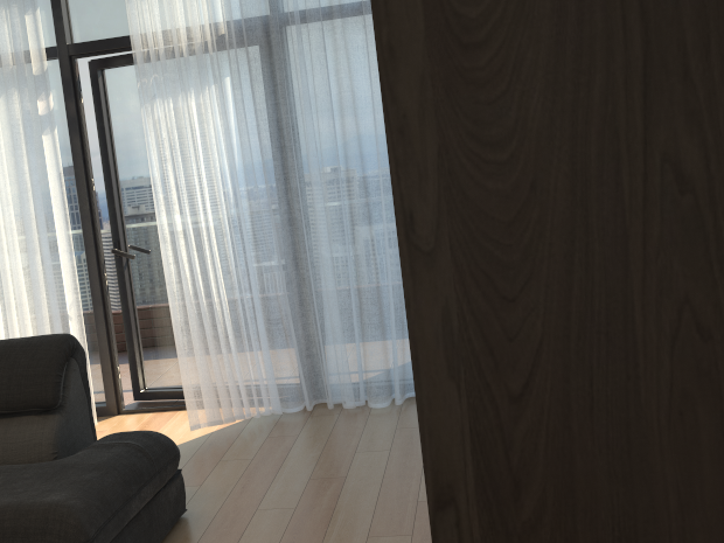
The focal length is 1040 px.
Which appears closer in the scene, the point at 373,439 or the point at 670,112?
the point at 670,112

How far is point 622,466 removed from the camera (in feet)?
2.62

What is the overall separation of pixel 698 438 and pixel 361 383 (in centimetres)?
456

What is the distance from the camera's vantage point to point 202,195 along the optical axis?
515 cm

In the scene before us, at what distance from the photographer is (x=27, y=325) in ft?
17.9

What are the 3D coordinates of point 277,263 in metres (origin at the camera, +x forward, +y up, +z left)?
(5.34, 0.04, 0.44)

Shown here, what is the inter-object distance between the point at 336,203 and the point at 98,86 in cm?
159

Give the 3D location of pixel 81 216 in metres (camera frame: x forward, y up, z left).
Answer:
(5.57, 0.30, 1.54)

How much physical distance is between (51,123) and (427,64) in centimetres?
486

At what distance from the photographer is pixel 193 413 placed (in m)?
4.99

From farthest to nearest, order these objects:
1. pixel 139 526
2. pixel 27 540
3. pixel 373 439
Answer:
pixel 373 439 → pixel 139 526 → pixel 27 540

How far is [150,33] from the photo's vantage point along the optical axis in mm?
5120

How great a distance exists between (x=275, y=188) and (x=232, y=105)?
50cm

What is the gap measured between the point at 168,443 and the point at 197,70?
2129 mm

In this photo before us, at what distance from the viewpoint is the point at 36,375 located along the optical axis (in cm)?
375

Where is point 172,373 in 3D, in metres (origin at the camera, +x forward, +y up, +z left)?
(5.88, -0.58, 1.08)

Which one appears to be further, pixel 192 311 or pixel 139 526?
pixel 192 311

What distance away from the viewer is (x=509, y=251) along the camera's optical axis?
30.9 inches

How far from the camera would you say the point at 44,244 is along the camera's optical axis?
17.6ft

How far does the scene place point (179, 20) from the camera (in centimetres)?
510

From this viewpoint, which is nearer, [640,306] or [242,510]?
[640,306]

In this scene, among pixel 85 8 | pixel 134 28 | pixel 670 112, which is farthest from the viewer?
pixel 85 8

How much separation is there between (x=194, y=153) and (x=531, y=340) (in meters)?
4.50
